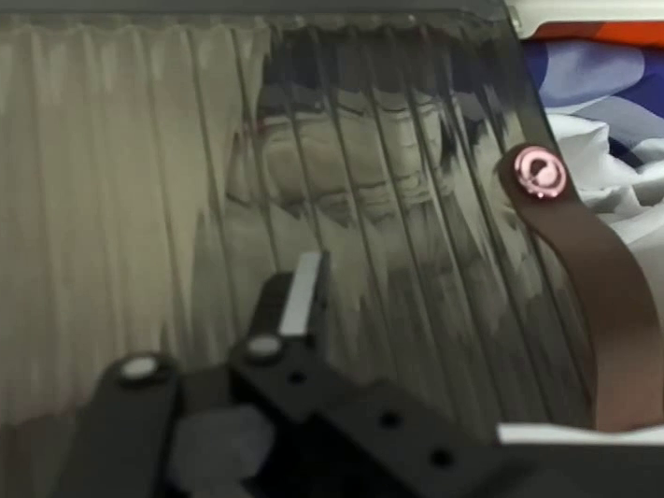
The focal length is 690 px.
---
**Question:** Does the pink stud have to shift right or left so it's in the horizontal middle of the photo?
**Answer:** left

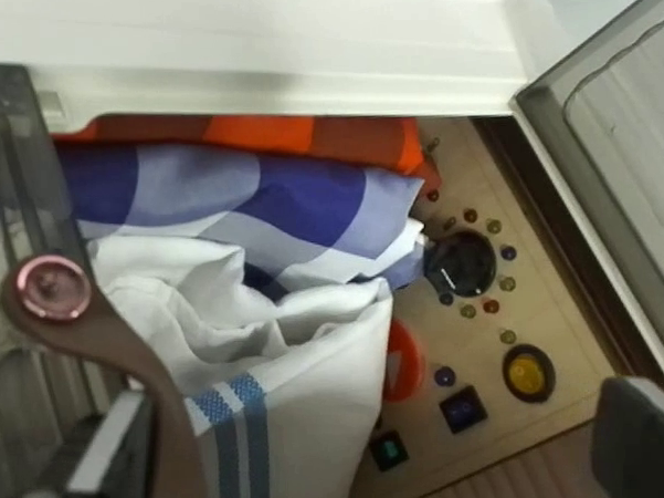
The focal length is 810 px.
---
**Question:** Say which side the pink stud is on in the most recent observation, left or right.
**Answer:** left

